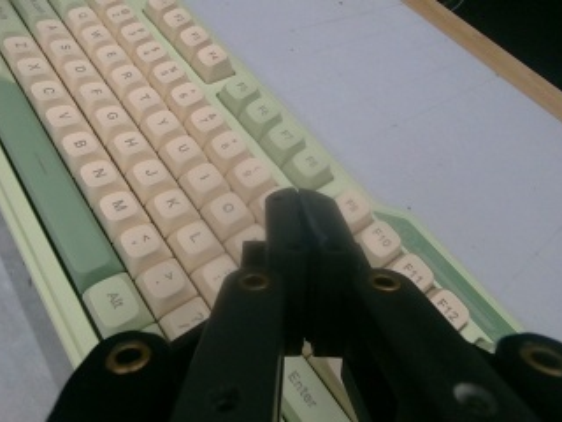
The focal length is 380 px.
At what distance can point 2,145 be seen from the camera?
16.7 cm

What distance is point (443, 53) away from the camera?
0.351 metres

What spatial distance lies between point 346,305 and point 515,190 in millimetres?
240

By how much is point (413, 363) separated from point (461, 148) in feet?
0.840

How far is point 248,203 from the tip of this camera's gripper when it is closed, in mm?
59

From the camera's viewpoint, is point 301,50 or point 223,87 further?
point 301,50

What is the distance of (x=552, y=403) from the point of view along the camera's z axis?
0.172ft

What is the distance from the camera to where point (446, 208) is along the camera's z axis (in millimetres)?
240

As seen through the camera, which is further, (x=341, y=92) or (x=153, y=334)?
(x=341, y=92)

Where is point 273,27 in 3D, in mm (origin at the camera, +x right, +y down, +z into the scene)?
(-7, -149, 310)

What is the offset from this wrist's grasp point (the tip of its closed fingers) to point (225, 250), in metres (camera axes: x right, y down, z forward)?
(-0.027, 0.010, 0.044)

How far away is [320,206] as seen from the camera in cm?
10.0

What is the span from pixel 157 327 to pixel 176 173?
0.229ft

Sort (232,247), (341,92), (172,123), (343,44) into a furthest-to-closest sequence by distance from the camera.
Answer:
(343,44) → (341,92) → (172,123) → (232,247)

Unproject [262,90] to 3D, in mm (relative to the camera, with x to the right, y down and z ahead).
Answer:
(-10, -64, 204)

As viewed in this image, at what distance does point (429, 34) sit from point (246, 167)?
28.8cm

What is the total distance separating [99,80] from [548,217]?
0.288m

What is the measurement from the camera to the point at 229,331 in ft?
0.198

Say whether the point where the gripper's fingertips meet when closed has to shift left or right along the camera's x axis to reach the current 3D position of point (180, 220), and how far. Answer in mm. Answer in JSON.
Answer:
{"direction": "left", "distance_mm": 46}

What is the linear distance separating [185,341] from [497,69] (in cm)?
42.9

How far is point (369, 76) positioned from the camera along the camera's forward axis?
30.2 cm

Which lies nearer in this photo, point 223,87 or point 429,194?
point 223,87

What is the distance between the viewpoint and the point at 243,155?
0.582 feet

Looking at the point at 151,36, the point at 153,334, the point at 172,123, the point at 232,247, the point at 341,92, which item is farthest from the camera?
the point at 341,92

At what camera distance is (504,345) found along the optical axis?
62mm

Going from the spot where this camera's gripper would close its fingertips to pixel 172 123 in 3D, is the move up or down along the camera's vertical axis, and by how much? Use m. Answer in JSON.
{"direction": "up", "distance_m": 0.048}

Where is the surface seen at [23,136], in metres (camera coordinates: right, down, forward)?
(-0.113, -0.033, 0.162)
